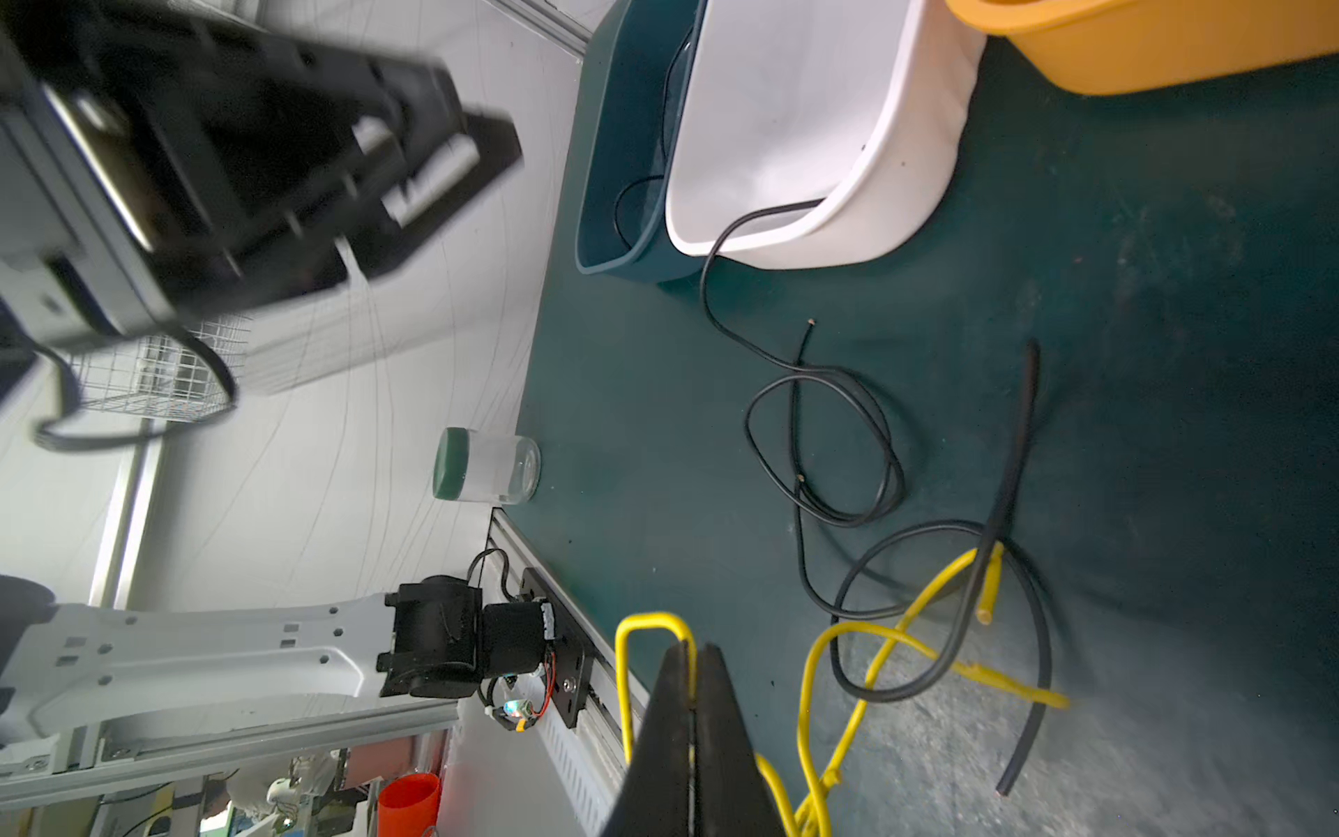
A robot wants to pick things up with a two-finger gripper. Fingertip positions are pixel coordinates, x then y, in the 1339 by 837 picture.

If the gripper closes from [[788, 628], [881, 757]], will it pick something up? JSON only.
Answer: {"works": true}

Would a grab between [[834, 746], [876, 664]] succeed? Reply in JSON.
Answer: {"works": false, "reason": "blocked"}

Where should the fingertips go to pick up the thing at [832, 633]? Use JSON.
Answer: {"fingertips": [[792, 625], [879, 679]]}

